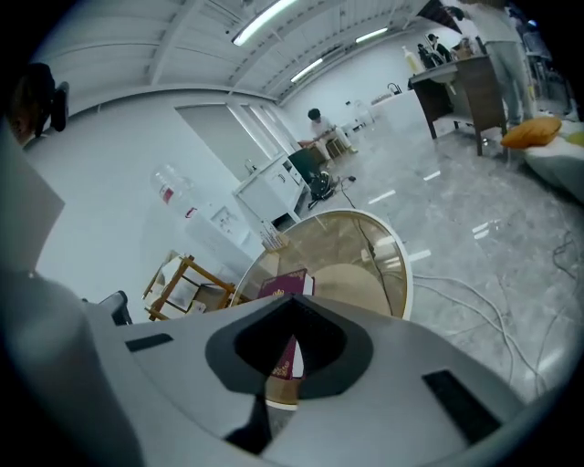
farther item, the spot at pixel (x=279, y=153) vs the spot at pixel (x=255, y=291): the spot at pixel (x=279, y=153)
the spot at pixel (x=265, y=143) depth estimate: 3.09 m
depth reading for the spot at pixel (x=278, y=115): 4.44 m
distance from camera to the spot at pixel (x=215, y=127): 2.11 m
more remote of the spot at pixel (x=349, y=158) and the spot at pixel (x=256, y=192): the spot at pixel (x=349, y=158)
the spot at pixel (x=265, y=143) → the spot at pixel (x=256, y=192) length: 2.20 m
dist the spot at pixel (x=278, y=115) to the spot at pixel (x=349, y=158): 3.87 m
